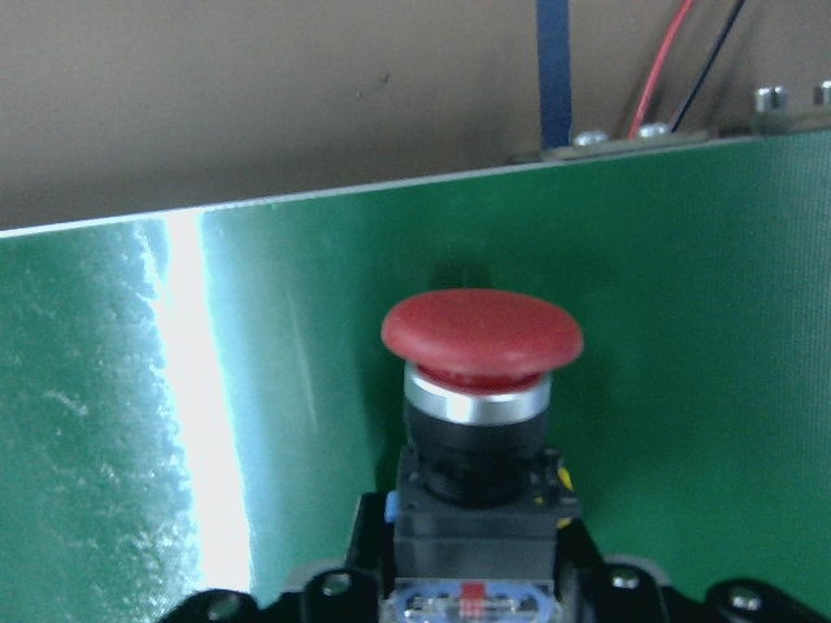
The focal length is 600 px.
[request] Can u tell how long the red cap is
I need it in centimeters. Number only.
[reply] 4.1
